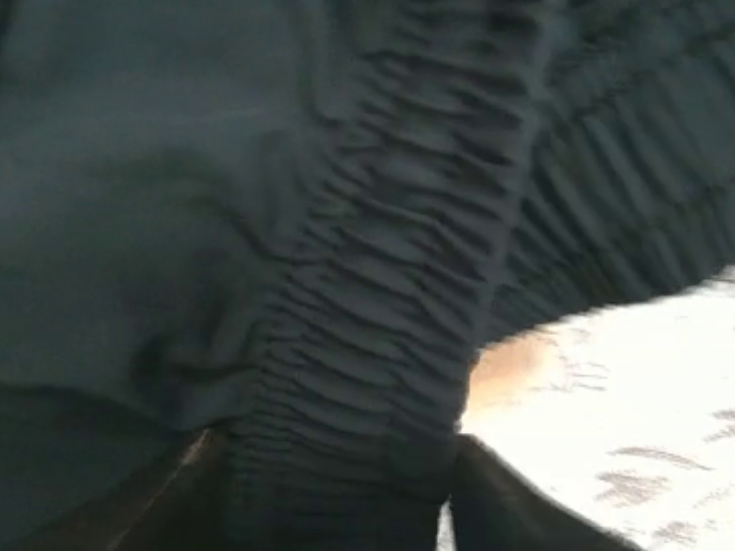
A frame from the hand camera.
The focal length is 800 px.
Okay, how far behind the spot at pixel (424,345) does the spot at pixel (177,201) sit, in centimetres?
around 3.4 centimeters
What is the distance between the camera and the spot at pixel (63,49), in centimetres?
around 16.3 centimeters
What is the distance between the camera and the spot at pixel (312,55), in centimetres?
around 16.6 centimeters
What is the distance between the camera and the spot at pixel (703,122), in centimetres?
around 14.6 centimeters
